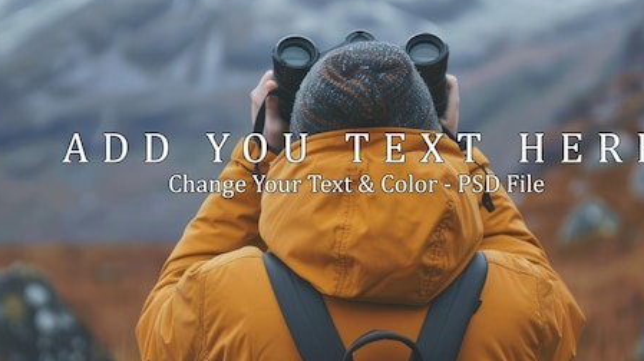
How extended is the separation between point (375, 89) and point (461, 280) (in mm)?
356

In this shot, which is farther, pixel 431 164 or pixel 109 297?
pixel 109 297

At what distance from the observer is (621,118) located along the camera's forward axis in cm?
1794

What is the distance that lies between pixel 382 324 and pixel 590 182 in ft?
46.1

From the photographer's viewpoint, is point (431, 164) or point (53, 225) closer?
point (431, 164)

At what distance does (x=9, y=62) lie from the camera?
28.6m

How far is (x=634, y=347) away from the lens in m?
7.35

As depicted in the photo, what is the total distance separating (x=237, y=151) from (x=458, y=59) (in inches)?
951

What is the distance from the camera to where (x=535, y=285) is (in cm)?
146

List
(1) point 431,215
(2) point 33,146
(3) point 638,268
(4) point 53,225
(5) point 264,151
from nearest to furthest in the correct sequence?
(1) point 431,215 < (5) point 264,151 < (3) point 638,268 < (4) point 53,225 < (2) point 33,146

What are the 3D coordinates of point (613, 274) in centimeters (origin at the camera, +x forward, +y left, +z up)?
(1056, -377, -122)

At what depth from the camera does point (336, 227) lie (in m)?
1.30

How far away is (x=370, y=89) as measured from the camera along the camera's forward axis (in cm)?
137

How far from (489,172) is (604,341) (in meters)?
6.91

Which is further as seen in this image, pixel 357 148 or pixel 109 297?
pixel 109 297

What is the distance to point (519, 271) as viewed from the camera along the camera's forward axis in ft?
4.80

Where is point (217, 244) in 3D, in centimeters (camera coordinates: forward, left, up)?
(163, 20, -12)

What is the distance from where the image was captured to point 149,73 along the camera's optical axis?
89.8ft

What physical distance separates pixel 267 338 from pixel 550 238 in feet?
39.3

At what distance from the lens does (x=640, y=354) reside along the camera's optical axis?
699cm

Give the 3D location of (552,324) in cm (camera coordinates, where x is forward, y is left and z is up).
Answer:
(147, -41, -26)

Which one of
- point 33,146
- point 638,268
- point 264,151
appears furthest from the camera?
point 33,146

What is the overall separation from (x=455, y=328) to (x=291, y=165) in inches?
15.1
